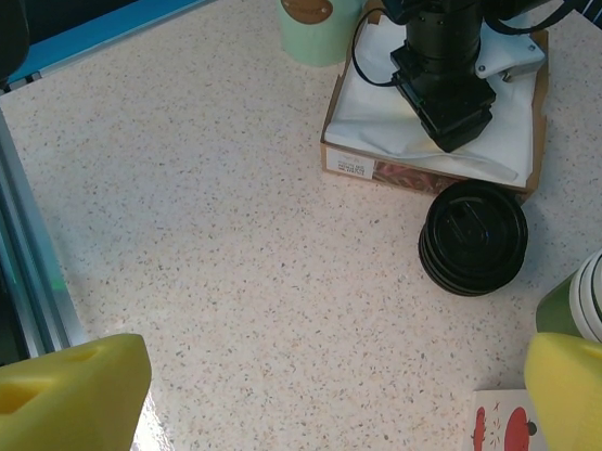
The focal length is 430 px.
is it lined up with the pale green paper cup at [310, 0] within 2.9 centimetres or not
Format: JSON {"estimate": false}
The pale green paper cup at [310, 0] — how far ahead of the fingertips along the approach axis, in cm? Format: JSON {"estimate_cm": 42.5}
